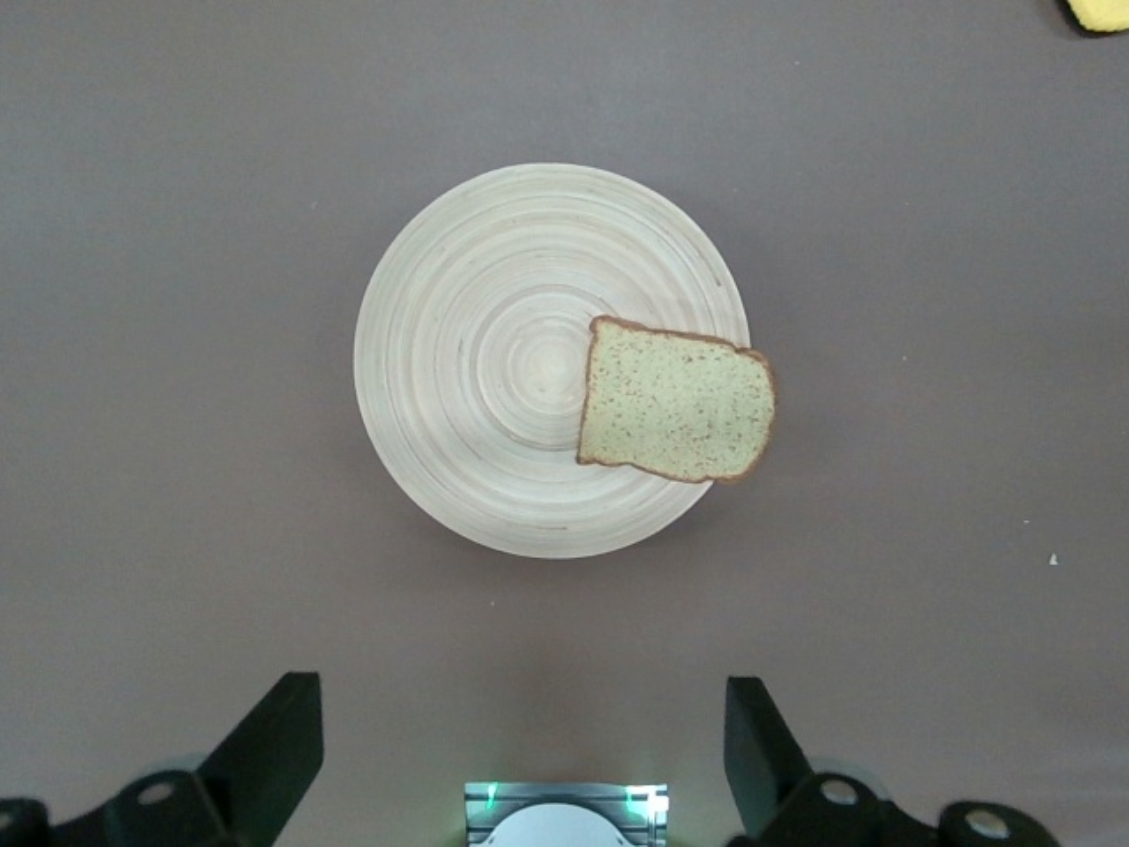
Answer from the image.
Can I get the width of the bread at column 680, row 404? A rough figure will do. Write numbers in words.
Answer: Five inches.
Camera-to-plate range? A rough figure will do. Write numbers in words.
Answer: Twenty-one inches.
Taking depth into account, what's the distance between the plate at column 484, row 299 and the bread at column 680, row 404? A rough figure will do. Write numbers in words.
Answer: Seven inches.
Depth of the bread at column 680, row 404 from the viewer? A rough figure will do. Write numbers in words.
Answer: Twenty inches.
